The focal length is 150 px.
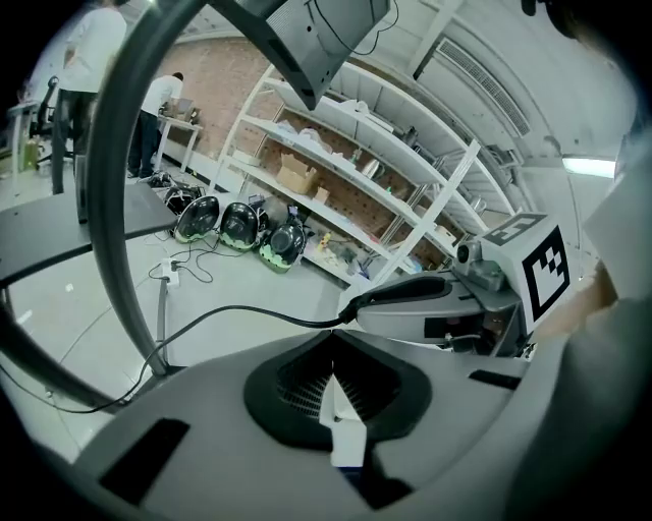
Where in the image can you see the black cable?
[234,307]

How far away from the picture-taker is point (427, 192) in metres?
1.651

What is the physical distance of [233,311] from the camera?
0.754 m

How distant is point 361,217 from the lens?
1.913m

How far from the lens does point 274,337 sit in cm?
77.4

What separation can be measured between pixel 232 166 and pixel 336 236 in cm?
176.3

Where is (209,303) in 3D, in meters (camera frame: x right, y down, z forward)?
(-0.649, 0.256, 0.693)

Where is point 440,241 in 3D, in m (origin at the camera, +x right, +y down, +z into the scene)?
(1.079, -0.145, 1.295)

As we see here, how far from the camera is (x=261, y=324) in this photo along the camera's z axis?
31.35 inches

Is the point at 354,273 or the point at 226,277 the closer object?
the point at 226,277

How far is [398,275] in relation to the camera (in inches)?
82.02

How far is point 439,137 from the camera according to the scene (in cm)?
107.0

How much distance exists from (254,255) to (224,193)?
37.03 inches

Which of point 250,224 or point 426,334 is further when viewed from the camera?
point 250,224

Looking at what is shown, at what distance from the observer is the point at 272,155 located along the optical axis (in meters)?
1.698

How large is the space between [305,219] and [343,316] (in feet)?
5.650

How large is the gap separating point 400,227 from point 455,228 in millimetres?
860

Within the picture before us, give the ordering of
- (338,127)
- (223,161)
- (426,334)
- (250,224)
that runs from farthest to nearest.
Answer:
(338,127) > (223,161) > (250,224) > (426,334)
